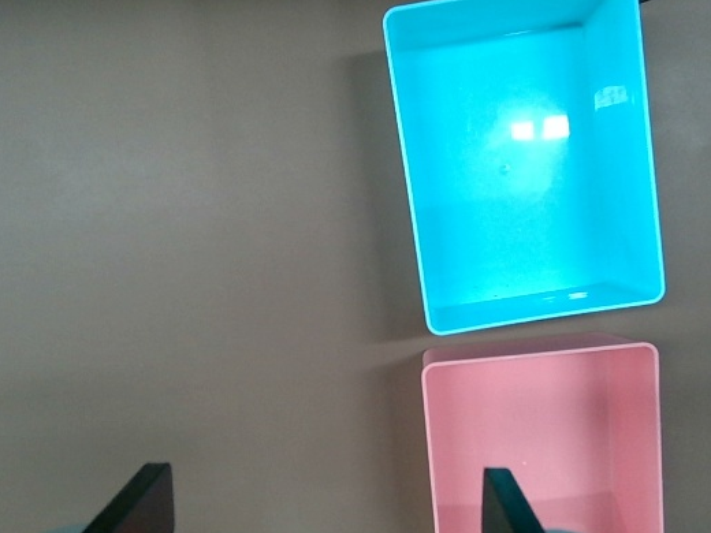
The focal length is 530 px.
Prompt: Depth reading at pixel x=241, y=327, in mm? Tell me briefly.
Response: It's about 639 mm away.

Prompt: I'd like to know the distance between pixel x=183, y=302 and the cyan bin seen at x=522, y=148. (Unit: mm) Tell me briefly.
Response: roughly 440 mm

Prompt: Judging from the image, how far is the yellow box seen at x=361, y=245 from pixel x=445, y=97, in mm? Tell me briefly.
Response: This image doesn't seem to have a yellow box in it.

